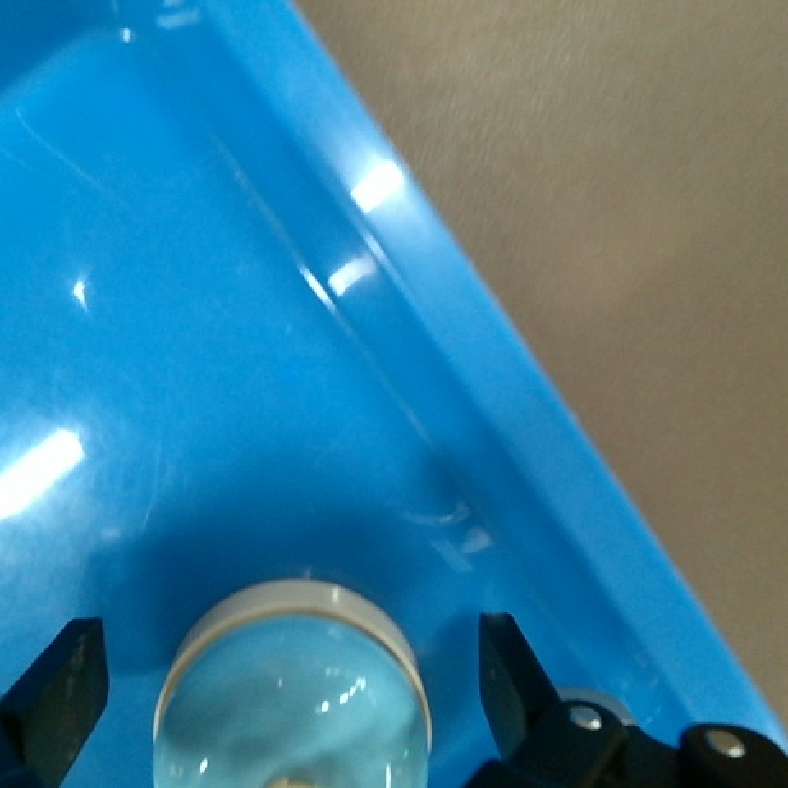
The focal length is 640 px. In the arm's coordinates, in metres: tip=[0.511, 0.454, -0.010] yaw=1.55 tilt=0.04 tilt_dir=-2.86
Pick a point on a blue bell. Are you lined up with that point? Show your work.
Blue bell: at (293, 696)
Spot straight below the gripper: (291, 627)
Offset right in the image ≈ 0.002 m
Offset up in the image ≈ -0.004 m
Image right, in the arm's axes = (cos(yaw), sin(yaw)) = (cos(1.55), sin(1.55)) = (0.021, 1.000)
Image up, in the arm's axes = (-sin(yaw), cos(yaw)) = (-1.000, 0.021)
Move = offset right * image right + offset up * image up = 0.002 * (0.021, 1.000) + (-0.004) * (-1.000, 0.021) = (0.004, 0.002) m
New position = tip + move = (0.511, 0.454) + (0.004, 0.002) = (0.515, 0.456) m
Distance to move = sqrt(0.004^2 + 0.002^2) = 0.004 m
Lined up (within 0.02 m)? 0.004 < 0.02, so yes
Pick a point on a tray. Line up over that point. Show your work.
Tray: at (214, 327)
Spot straight below the gripper: (291, 627)
Offset right in the image ≈ -0.018 m
Offset up in the image ≈ 0.077 m
Image right, in the arm's axes = (cos(yaw), sin(yaw)) = (cos(1.55), sin(1.55)) = (0.021, 1.000)
Image up, in the arm's axes = (-sin(yaw), cos(yaw)) = (-1.000, 0.021)
Move = offset right * image right + offset up * image up = -0.018 * (0.021, 1.000) + 0.077 * (-1.000, 0.021) = (-0.077, -0.016) m
New position = tip + move = (0.511, 0.454) + (-0.077, -0.016) = (0.434, 0.438) m
Distance to move = sqrt((-0.077)^2 + (-0.016)^2) = 0.079 m
Lined up to begin with (within 0.02 m)? 0.079 >= 0.02, so no
